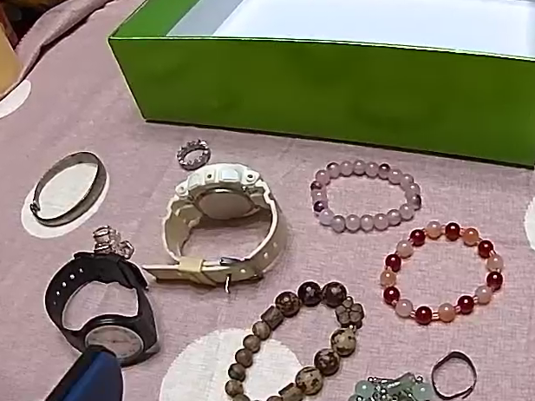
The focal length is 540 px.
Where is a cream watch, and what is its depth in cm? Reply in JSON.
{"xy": [222, 192], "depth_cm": 27.1}
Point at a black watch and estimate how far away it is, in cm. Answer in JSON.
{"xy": [130, 337], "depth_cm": 25.4}
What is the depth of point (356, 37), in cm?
41.0
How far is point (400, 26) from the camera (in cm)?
41.3
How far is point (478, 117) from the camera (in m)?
0.282
